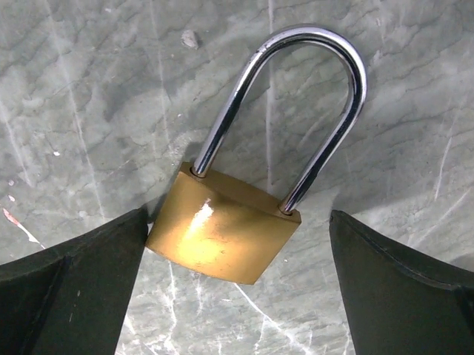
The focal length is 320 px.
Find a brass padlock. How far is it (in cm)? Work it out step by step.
Position in the image: (224, 225)
Opposite edges: (198, 271), (329, 30)
Apparent size = √((329 - 198)² + (271 - 30)²) = 274 px
True size ≈ 11.3 cm
Distance from the camera = focal length × true size / apparent size = 320 × 11.3 / 274 = 13.2 cm
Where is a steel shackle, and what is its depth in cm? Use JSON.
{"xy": [303, 33], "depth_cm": 11.0}
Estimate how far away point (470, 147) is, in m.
0.14
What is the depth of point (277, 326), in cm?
20.0
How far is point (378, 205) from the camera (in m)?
0.15
